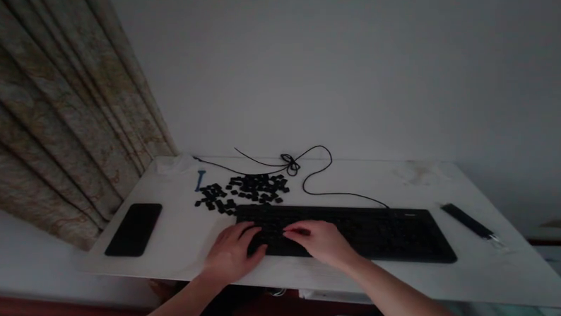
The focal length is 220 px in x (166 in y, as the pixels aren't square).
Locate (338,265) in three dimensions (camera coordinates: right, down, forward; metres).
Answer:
(0.086, 0.212, 0.316)

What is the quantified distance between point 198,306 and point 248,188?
34.5cm

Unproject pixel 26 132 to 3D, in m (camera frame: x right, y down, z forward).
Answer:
(-0.325, -0.046, 0.246)

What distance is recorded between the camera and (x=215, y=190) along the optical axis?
54.5 centimetres

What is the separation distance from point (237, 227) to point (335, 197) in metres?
0.259

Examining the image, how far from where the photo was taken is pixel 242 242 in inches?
14.70

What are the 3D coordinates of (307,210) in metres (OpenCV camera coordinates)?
(0.061, 0.162, 0.501)

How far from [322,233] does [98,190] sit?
1.460ft

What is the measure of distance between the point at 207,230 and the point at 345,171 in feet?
1.359

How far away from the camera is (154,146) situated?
60.9 centimetres

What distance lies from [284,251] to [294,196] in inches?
7.12

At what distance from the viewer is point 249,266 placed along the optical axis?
355 millimetres

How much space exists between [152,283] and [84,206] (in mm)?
566

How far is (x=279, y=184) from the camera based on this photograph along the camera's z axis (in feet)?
1.890

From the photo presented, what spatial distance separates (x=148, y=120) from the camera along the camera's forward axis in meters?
0.529

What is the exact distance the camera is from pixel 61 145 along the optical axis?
291mm

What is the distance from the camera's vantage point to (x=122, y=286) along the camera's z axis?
1.610 feet

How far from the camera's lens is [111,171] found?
1.404 ft
